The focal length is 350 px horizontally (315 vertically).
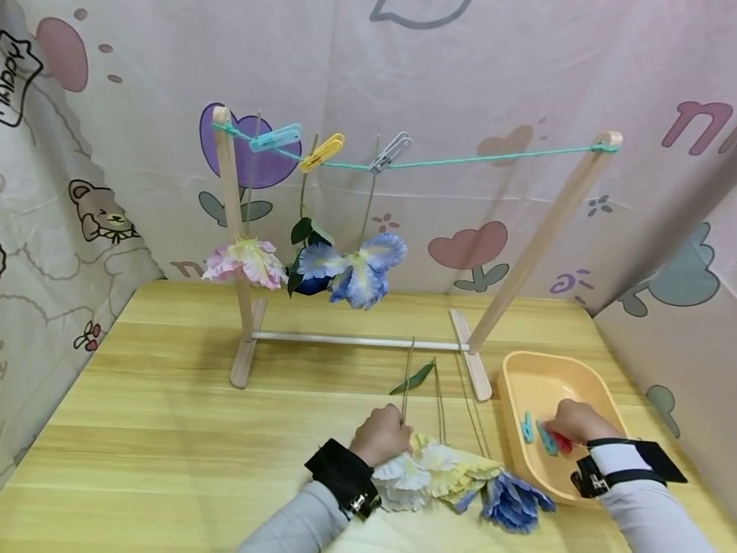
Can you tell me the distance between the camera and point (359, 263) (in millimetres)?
482

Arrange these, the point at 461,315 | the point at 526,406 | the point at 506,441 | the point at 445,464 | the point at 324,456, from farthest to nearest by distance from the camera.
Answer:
the point at 461,315
the point at 526,406
the point at 506,441
the point at 445,464
the point at 324,456

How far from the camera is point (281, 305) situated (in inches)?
28.47

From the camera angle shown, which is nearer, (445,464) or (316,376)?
(445,464)

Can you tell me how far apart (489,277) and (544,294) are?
0.15 m

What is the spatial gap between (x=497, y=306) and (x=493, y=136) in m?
0.28

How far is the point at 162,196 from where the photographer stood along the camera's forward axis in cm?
53.8

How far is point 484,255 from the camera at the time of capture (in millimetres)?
719

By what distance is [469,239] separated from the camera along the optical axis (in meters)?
0.68

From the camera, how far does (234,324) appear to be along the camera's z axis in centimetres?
68.7

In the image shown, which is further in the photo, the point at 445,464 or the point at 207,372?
the point at 207,372

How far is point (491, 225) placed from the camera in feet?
2.18

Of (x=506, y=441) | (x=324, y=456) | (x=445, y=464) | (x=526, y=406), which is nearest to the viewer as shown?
(x=324, y=456)

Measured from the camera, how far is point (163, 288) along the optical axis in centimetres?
73.1

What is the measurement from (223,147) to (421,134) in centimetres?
27.7

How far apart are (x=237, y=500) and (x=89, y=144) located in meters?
0.58

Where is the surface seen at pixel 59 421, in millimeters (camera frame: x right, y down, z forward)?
(-466, 242, 487)

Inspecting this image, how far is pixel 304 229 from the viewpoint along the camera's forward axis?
450mm

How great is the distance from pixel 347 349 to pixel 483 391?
9.86 inches

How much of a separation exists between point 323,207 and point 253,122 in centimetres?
18.1

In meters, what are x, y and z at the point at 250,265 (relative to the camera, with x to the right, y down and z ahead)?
(-0.151, -0.016, 0.436)

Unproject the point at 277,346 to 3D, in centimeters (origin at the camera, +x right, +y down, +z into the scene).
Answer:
(-17.4, 14.8, 65.5)
